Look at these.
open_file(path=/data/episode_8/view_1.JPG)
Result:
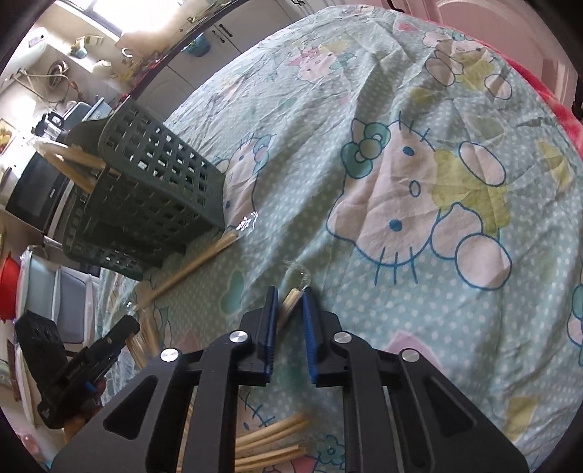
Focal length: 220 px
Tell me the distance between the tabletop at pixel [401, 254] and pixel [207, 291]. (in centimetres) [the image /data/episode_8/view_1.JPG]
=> 13.8
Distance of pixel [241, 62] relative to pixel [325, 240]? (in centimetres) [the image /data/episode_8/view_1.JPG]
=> 42.3
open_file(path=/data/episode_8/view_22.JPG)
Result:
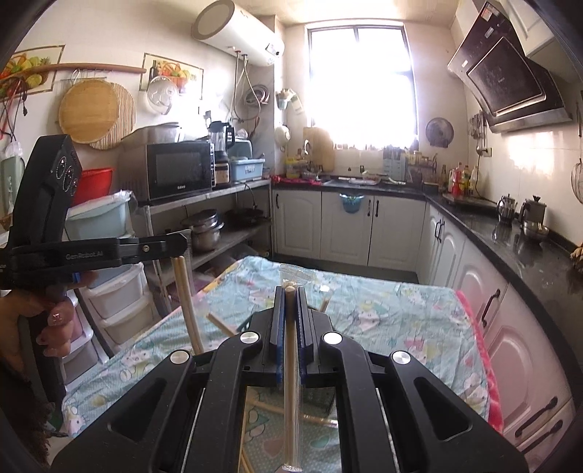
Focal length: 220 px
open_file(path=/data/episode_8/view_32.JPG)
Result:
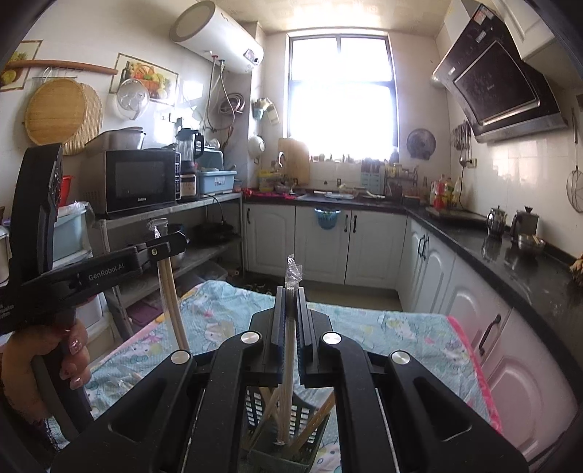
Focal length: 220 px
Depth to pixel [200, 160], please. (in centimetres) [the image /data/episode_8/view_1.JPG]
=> 18.4
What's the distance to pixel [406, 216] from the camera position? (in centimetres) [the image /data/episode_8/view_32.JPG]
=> 142.5
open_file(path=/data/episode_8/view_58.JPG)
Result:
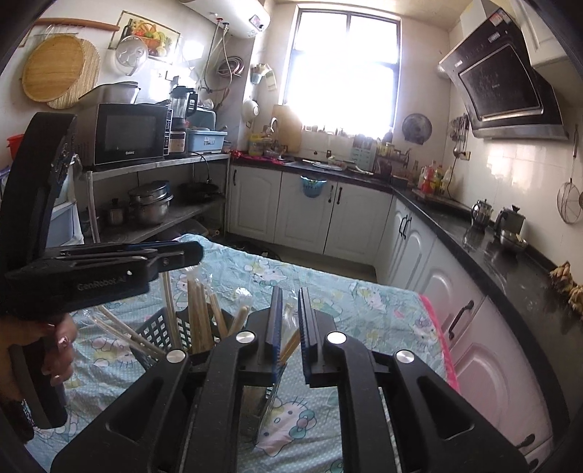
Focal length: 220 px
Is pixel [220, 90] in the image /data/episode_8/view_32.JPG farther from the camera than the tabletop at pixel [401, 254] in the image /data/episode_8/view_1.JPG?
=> Yes.
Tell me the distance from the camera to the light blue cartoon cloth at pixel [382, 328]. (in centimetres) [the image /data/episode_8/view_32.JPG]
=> 48.4
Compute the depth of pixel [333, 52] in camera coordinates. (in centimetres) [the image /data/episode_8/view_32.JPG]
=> 177.9
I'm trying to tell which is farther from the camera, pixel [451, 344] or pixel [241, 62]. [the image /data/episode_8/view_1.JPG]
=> pixel [241, 62]
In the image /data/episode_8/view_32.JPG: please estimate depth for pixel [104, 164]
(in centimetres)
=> 61.8
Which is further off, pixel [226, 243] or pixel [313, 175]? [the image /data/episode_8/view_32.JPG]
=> pixel [313, 175]
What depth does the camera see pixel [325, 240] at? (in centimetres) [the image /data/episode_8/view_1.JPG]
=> 12.5
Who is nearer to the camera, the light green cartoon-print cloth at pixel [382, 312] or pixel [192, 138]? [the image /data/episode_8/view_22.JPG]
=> light green cartoon-print cloth at pixel [382, 312]
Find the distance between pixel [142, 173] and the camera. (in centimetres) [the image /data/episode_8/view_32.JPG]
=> 79.9
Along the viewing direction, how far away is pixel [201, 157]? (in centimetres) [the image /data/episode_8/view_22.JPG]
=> 104.8
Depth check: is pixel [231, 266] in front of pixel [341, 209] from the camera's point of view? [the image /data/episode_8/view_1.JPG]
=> No.
